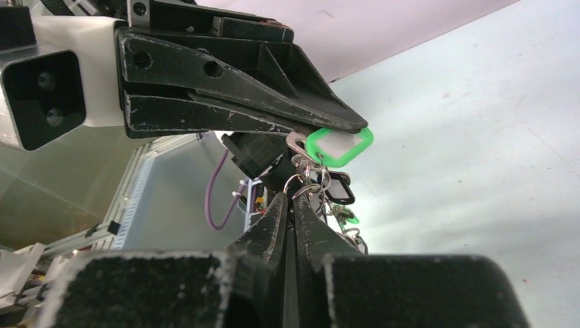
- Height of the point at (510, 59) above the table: 0.0 cm.
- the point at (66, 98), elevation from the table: 35.8 cm.
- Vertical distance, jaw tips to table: 27.6 cm.
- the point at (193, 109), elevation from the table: 32.2 cm.
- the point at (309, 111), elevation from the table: 30.1 cm.
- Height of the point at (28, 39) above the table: 38.4 cm.
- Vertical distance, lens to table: 38.7 cm.
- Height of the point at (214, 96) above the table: 32.3 cm.
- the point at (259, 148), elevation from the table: 13.0 cm.
